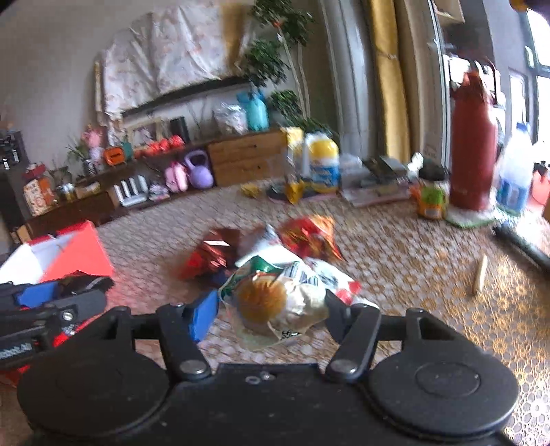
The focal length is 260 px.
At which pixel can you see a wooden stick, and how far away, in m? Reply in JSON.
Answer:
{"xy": [480, 274], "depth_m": 0.237}

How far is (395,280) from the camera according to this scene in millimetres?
284

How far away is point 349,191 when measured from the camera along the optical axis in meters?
0.503

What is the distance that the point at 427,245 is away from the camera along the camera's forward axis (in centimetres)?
32.6

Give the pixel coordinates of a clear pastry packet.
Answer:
(275,302)

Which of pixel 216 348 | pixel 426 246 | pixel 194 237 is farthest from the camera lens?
pixel 194 237

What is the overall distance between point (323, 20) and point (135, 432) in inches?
74.51

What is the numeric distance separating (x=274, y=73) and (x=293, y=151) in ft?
4.217

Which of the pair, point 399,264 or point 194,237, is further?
point 194,237

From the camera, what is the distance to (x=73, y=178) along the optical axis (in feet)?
5.895

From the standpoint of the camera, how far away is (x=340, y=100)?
1460 mm

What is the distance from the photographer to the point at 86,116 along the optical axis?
155.4 cm

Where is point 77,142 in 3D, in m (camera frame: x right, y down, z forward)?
(-1.675, -0.790, 1.653)

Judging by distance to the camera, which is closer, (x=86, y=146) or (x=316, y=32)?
(x=316, y=32)

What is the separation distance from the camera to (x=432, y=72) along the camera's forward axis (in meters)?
1.010

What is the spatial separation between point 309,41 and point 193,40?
0.787m

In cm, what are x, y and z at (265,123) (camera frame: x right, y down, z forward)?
(-2.9, -73.6, 160.5)

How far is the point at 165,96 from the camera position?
1.558 m

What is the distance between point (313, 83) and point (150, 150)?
3.968ft
